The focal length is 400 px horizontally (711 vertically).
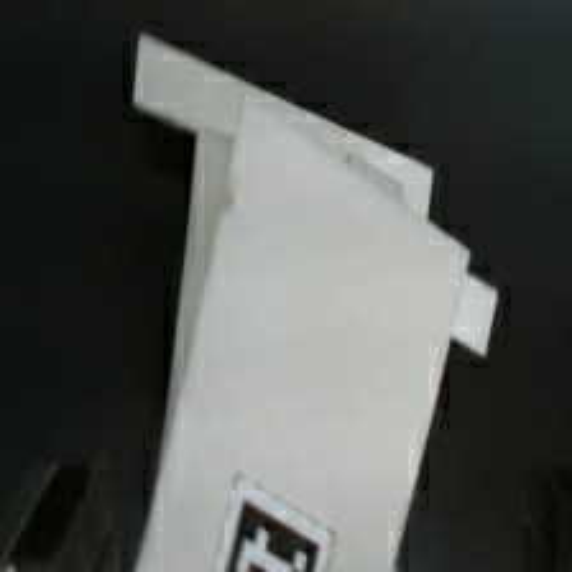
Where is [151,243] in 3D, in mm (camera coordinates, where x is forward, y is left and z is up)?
(244, 84, 13)

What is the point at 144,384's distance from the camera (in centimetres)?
24.8

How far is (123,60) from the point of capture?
23.3 centimetres

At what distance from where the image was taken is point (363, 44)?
25.1 centimetres

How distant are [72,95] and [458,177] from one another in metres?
0.238

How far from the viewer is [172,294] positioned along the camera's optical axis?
0.806 feet

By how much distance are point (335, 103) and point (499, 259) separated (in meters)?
0.123

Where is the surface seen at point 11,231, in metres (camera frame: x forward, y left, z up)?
(0.234, 0.161, 0.016)

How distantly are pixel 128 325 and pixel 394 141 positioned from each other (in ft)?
0.583

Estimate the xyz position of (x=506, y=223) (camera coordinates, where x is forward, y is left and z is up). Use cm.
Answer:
(26.7, -14.3, 2.2)

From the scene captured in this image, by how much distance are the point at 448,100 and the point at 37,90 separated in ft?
0.817

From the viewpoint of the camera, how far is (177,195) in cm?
24.4

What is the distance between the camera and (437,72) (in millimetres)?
260

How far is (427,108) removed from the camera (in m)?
0.261

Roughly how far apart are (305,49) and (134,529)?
0.197 m

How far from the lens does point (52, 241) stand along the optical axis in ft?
0.780

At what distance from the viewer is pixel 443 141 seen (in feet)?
0.859

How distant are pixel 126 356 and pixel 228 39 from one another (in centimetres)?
12.4
